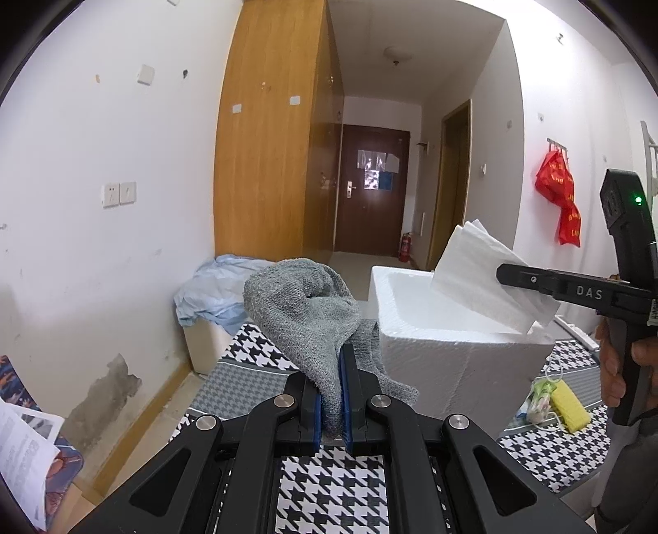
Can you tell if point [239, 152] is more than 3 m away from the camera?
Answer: Nope
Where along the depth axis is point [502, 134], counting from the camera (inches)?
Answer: 47.5 in
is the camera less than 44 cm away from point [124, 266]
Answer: Nope
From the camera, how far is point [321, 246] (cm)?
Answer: 236.4 cm
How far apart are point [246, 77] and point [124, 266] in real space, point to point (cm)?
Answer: 128.3 cm
